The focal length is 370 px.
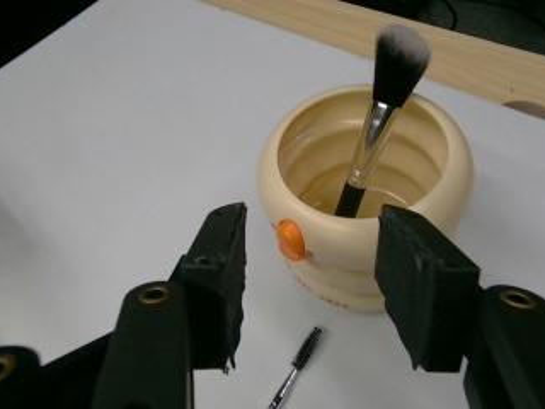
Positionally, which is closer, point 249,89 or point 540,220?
point 540,220

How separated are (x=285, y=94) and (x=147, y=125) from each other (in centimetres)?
13.9

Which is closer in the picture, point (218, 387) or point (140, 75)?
point (218, 387)

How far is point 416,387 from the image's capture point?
198 mm

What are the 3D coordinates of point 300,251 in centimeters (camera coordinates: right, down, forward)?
(1.3, 2.1, 16.6)

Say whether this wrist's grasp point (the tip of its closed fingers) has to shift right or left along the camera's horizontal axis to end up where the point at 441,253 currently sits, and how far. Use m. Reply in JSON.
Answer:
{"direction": "right", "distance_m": 0.024}

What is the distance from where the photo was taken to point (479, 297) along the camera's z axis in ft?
0.222

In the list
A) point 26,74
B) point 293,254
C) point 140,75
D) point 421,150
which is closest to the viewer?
point 293,254

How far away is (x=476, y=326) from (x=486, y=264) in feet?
0.602

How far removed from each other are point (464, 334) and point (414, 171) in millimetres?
169

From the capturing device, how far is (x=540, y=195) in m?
0.241

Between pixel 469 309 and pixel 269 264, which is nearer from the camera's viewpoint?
pixel 469 309

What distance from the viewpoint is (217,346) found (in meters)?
0.074

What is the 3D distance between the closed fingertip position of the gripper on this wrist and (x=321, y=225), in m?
0.046

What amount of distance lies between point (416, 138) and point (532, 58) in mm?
224

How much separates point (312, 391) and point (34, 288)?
0.750ft

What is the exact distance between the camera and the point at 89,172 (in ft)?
1.137

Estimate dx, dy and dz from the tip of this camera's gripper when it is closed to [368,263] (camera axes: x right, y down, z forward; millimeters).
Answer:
(32, 19, 49)

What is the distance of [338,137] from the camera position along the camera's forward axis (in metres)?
0.217

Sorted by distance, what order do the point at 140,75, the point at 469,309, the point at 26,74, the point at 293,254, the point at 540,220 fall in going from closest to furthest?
the point at 469,309
the point at 293,254
the point at 540,220
the point at 140,75
the point at 26,74

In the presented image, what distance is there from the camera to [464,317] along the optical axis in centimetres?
7.0

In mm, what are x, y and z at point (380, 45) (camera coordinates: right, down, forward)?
(50, -73, 169)

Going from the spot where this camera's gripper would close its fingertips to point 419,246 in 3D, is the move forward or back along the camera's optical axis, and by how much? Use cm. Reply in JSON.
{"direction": "back", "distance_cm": 3.5}

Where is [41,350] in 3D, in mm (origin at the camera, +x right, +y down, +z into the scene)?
(-163, 103, 261)

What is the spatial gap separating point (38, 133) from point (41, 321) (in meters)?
0.217

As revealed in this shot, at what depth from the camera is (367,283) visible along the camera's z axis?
0.182 m

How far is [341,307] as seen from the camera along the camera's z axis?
23.0cm
